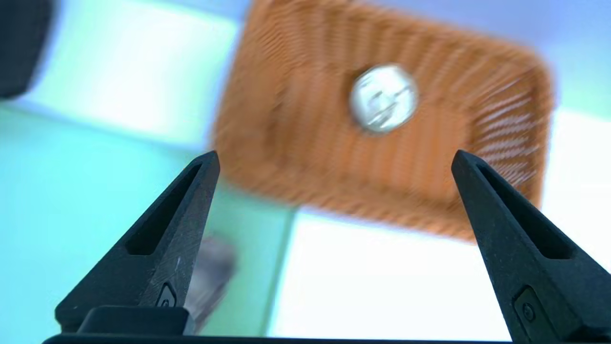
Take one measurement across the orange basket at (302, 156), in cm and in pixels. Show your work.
Physical size ≈ 29.1 cm
Edges: (228, 83), (546, 148)
Size in the image = sqrt((546 - 228)^2 + (148 - 83)^2) = 325 px
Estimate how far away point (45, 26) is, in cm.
34.6
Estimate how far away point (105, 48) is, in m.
0.359
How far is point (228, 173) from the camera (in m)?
0.260
